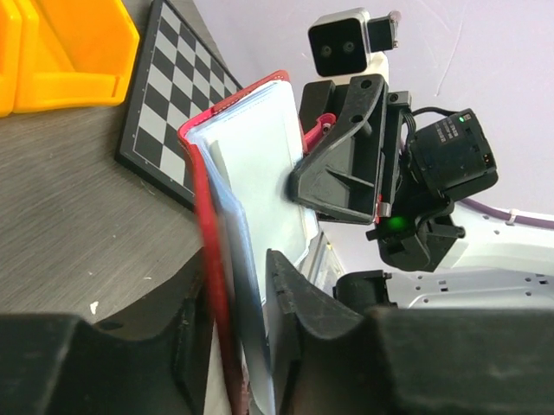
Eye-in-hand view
distance from camera to point column 517, row 159 (cm) = 68
point column 518, row 276 z-depth (cm) = 46
camera distance difference point column 421, row 274 vs point column 280, row 235 (cm) = 30
point column 31, row 72 or point column 156, row 47 farther away = point column 156, row 47
camera depth of point column 460, row 279 (cm) = 48
point column 421, row 274 ↔ point column 31, row 72 distance (cm) = 47
